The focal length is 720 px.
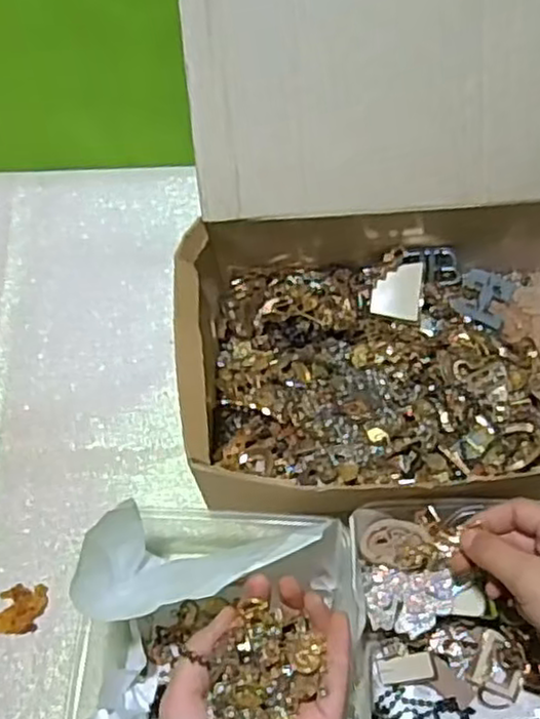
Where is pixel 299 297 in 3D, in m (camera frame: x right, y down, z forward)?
(0.024, -0.047, 0.578)

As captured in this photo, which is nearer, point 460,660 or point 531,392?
point 460,660

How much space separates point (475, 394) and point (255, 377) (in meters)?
0.166

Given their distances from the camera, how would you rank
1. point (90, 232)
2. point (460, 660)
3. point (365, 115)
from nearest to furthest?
point (460, 660) → point (365, 115) → point (90, 232)

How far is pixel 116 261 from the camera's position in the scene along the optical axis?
0.645 metres

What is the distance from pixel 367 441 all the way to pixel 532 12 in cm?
30.8

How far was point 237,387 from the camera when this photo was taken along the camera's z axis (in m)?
0.556

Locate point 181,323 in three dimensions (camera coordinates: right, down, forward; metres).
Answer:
(-0.057, -0.022, 0.485)

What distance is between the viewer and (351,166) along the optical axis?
1.699 feet

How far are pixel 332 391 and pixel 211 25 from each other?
26.1cm

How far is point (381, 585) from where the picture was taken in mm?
443

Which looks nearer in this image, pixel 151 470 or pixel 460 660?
pixel 460 660

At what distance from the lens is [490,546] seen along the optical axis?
0.370 meters

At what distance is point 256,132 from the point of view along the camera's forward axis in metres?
0.512

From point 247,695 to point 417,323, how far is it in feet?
1.068

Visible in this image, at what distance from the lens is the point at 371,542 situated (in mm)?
459

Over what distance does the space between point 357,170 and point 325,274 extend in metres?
0.100

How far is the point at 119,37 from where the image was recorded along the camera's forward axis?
22.53 inches

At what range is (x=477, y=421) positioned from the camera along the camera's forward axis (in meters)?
0.513

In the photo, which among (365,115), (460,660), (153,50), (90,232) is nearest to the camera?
(460,660)

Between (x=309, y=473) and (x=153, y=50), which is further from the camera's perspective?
(x=153, y=50)

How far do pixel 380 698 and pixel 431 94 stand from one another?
0.410 metres

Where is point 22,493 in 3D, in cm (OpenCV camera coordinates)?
(-18.4, 10.2, 54.9)
